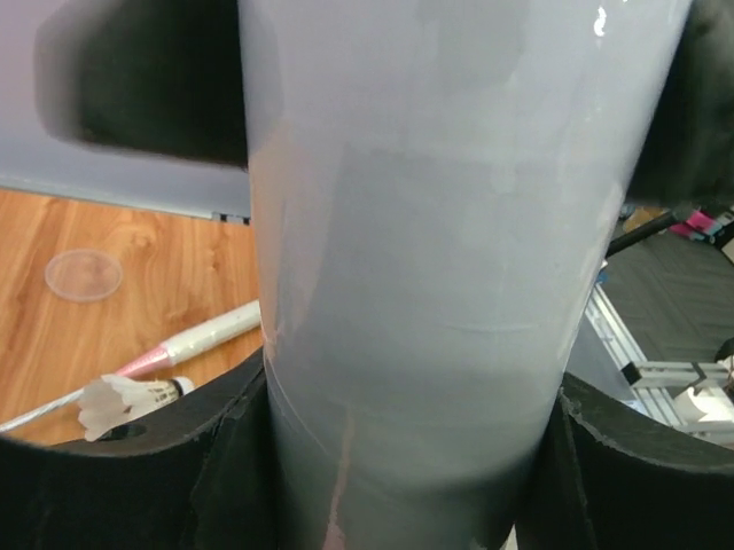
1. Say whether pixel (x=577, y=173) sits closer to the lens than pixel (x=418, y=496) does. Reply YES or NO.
YES
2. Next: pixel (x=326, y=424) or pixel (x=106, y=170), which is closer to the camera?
pixel (x=326, y=424)
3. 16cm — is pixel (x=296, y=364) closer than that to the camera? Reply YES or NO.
YES
